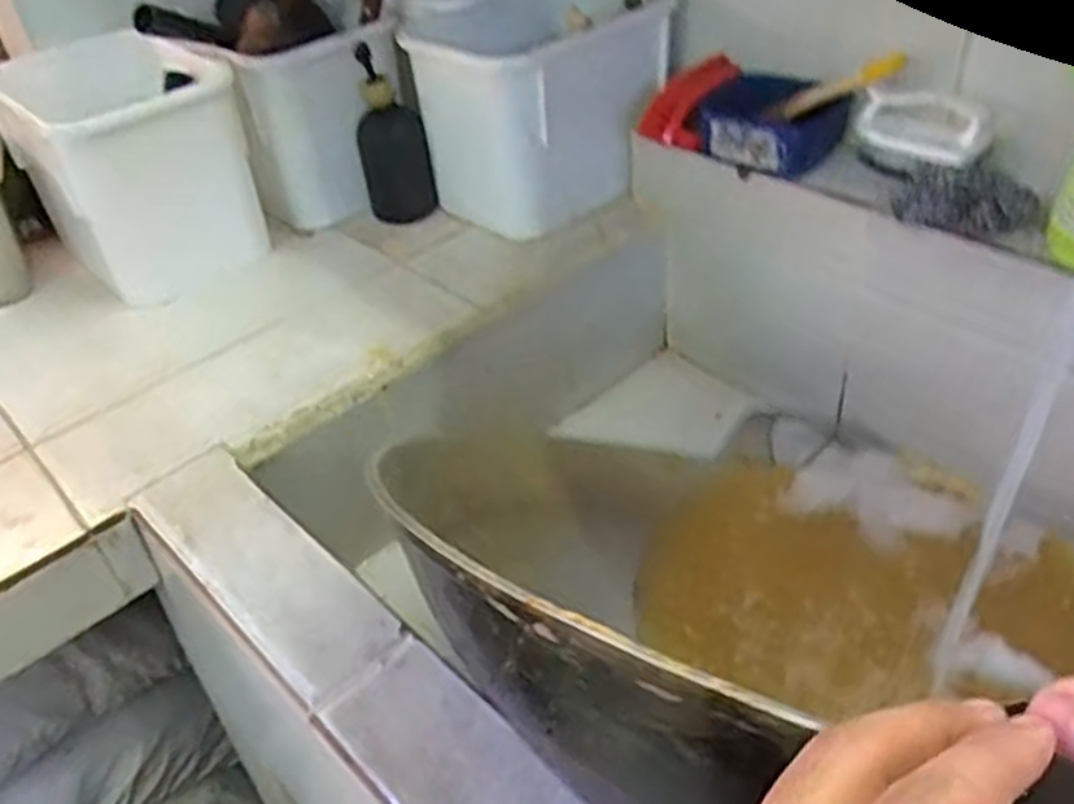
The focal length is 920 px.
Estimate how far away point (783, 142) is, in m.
0.876
